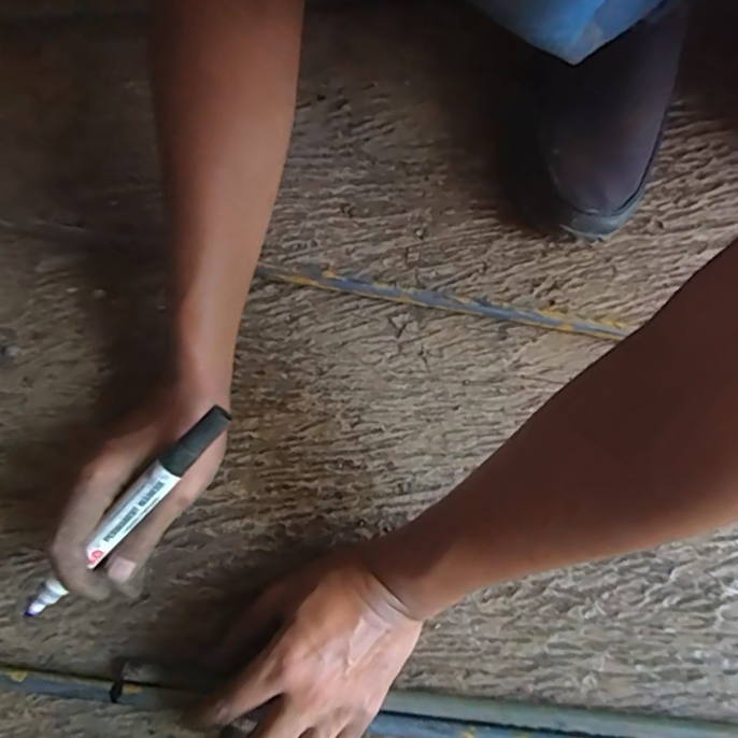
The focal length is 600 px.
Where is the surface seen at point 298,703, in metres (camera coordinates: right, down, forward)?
(-0.036, 0.172, 0.310)

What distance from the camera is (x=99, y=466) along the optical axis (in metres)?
0.333

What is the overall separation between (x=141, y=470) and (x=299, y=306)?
162mm

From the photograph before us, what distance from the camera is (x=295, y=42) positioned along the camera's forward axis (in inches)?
14.01

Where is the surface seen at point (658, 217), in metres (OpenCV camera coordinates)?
(0.217, -0.113, 0.450)

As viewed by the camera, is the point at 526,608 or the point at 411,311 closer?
the point at 526,608

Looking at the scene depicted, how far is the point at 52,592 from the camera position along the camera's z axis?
1.107ft

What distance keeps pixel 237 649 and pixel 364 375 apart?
0.189 m

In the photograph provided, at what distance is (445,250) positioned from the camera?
1.469 ft

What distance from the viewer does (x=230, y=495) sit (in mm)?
402

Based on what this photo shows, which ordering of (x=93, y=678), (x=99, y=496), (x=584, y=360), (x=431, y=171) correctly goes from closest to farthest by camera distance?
1. (x=99, y=496)
2. (x=93, y=678)
3. (x=584, y=360)
4. (x=431, y=171)

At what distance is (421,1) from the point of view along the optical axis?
501 mm

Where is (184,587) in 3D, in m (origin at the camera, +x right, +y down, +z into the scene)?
(-0.119, 0.141, 0.388)

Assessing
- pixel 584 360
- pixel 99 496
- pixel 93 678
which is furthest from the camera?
pixel 584 360

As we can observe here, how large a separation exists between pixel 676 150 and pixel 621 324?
16.0cm

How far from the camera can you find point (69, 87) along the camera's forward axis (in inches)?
19.78

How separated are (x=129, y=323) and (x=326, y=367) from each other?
0.487 feet

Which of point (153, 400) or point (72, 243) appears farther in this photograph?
point (72, 243)

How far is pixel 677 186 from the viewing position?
1.497 ft

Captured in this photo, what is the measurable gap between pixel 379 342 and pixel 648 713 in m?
0.284

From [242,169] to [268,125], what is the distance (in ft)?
0.102

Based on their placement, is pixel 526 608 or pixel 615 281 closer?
pixel 526 608

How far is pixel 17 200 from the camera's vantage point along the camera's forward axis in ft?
1.531
